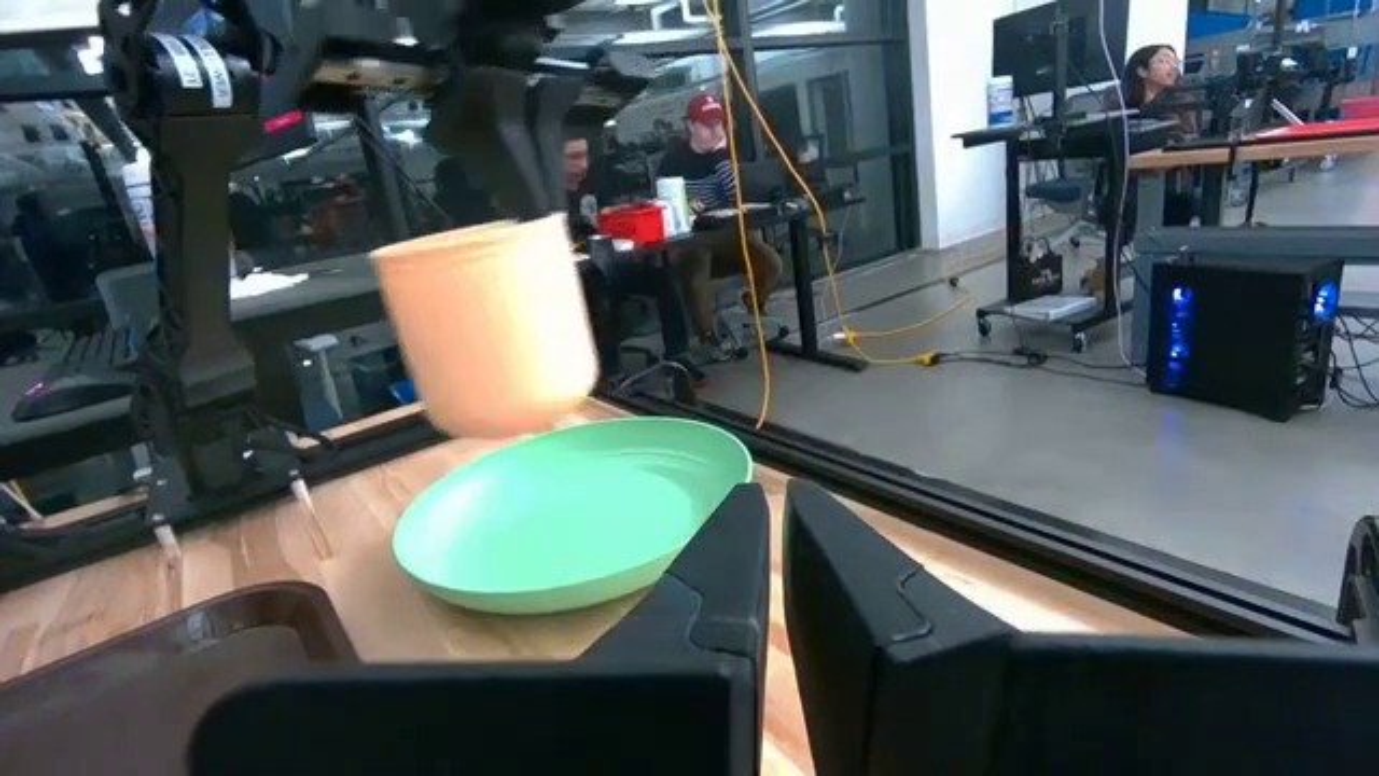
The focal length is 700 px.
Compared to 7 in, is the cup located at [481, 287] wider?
no
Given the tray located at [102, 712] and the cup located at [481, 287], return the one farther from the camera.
tray
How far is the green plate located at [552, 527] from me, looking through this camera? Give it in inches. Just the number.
20.9
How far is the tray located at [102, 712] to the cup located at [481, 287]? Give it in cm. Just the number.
35.9
